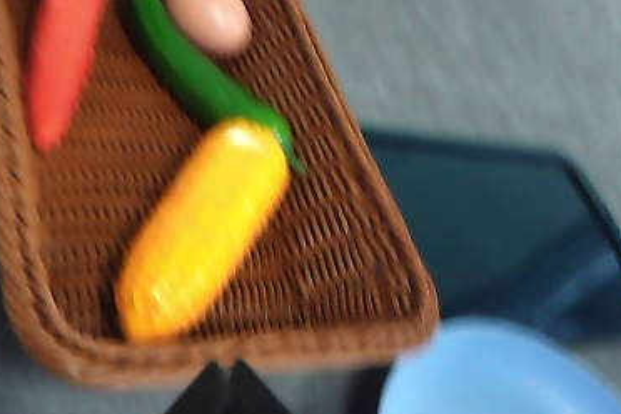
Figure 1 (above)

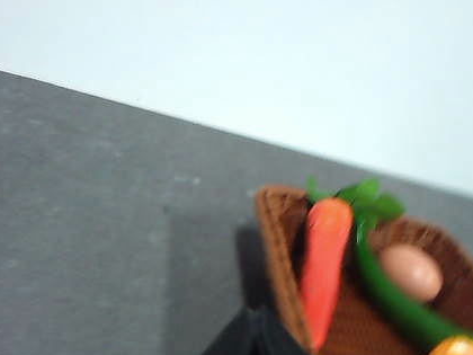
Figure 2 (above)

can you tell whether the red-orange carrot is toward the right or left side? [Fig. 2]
right
